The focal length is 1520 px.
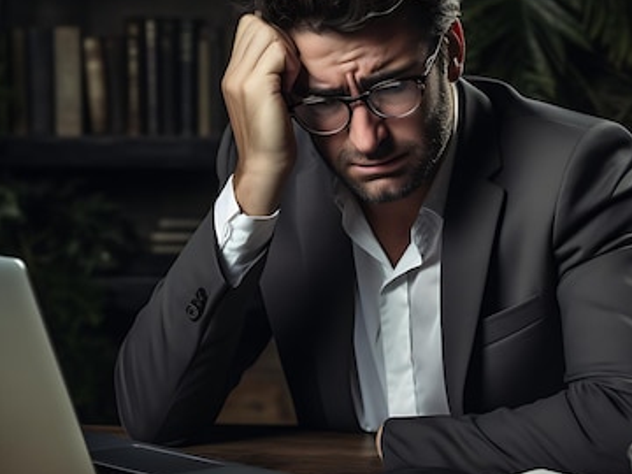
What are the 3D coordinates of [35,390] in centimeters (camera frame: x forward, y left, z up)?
(124, 23, -12)

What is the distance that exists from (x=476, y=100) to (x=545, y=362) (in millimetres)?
355

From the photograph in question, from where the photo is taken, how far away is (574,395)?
1.58m

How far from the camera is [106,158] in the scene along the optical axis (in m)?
3.74

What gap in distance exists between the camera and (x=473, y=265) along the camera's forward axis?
1.84m

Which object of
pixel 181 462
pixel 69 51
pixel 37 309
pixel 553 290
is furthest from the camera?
pixel 69 51

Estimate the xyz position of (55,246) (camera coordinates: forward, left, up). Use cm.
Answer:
(370, 63, -2)

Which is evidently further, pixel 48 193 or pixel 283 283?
pixel 48 193

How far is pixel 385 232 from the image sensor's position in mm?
1972

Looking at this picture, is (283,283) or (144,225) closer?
(283,283)

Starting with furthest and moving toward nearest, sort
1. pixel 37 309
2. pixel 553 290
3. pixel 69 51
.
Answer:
pixel 69 51, pixel 553 290, pixel 37 309

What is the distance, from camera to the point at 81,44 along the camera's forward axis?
147 inches

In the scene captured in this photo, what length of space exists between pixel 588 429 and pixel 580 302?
22cm

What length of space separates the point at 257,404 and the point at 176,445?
182cm

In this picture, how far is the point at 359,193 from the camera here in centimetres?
183

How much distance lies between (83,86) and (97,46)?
0.37 feet

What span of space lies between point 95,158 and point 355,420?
1.95 m

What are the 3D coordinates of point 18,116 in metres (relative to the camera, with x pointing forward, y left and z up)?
(3.76, 0.73, 0.30)

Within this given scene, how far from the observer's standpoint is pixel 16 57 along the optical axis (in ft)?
12.3

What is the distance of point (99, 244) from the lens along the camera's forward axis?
12.2 feet

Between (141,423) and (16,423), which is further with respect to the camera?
(141,423)

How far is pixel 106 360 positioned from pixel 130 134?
560 millimetres

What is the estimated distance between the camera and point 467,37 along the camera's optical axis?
319 cm
